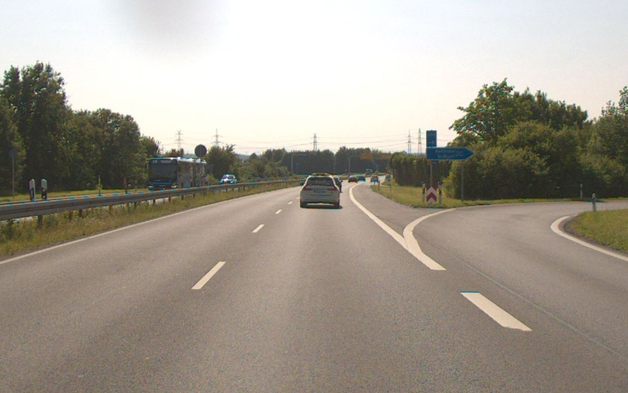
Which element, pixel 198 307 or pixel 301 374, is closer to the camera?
pixel 301 374

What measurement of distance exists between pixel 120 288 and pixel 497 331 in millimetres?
5370

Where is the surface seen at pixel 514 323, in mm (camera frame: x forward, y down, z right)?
(9690, 1272, 2106)

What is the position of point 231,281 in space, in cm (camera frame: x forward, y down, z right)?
(1342, 117, -118)

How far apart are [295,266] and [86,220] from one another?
37.3 feet

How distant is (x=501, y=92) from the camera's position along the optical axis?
75.5 m

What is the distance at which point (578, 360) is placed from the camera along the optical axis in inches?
306

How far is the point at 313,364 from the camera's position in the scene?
756 cm

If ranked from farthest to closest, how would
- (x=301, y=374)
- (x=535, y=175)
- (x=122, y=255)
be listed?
(x=535, y=175)
(x=122, y=255)
(x=301, y=374)

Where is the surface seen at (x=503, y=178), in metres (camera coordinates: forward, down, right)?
(63.60, -1.15, 13.07)

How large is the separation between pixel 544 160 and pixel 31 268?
54.7m

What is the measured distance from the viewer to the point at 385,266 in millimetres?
15750

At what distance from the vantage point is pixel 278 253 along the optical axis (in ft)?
59.3

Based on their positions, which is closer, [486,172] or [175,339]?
[175,339]

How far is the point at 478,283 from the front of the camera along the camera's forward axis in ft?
43.7

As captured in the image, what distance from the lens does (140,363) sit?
755 centimetres

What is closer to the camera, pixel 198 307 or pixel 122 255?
pixel 198 307

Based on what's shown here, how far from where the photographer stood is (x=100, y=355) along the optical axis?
25.9 feet

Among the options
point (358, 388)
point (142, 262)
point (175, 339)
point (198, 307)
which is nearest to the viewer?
point (358, 388)

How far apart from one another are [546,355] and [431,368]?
1.22 meters

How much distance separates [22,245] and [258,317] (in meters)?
10.8

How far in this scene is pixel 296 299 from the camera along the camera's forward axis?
37.8 ft

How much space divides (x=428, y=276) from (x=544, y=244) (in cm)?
822
